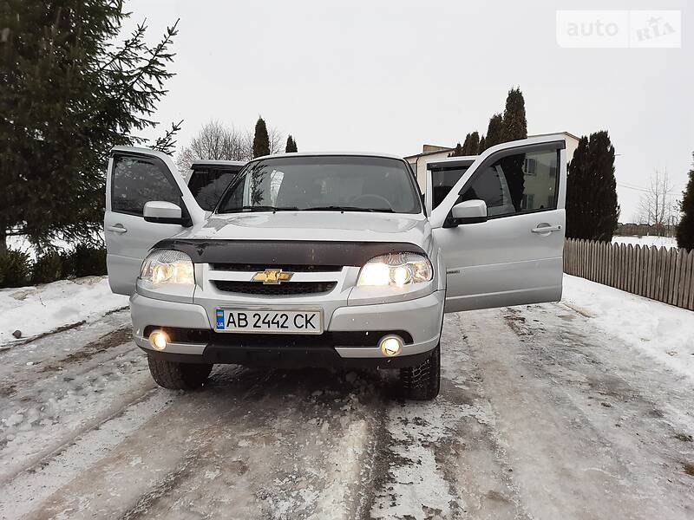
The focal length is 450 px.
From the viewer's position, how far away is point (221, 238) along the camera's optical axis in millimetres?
2764

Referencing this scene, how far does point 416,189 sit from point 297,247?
1.69 m

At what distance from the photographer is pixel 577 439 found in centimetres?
265

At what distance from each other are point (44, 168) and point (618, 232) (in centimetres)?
4782

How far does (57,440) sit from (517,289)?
3.50m

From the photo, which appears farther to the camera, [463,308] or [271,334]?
[463,308]

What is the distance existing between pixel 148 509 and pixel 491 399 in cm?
229

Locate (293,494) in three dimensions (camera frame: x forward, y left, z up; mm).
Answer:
(2057, 241, -1062)

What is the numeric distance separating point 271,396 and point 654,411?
104 inches

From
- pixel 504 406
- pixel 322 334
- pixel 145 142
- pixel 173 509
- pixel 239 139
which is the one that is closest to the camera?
pixel 173 509

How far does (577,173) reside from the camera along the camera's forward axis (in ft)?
47.1

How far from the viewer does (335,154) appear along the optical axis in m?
4.13

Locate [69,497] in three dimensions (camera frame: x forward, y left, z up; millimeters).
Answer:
(2029, 1238, -1063)

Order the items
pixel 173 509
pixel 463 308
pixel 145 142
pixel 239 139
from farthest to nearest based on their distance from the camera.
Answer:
pixel 239 139 > pixel 145 142 > pixel 463 308 > pixel 173 509

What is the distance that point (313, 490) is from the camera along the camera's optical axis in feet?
6.83

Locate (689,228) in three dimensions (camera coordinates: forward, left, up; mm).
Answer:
(9242, -6960, 644)

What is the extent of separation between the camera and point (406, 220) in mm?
3299

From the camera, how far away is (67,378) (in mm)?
3582

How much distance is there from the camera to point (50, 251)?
25.4 feet

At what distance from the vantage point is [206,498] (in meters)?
2.03

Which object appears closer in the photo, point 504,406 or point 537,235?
point 504,406

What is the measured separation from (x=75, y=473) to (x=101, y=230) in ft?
24.4

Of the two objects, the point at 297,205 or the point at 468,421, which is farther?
the point at 297,205
